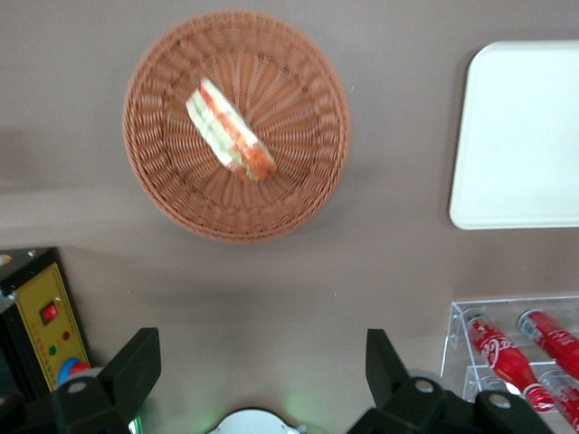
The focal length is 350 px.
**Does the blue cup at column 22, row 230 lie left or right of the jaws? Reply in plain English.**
I can't see the blue cup here.

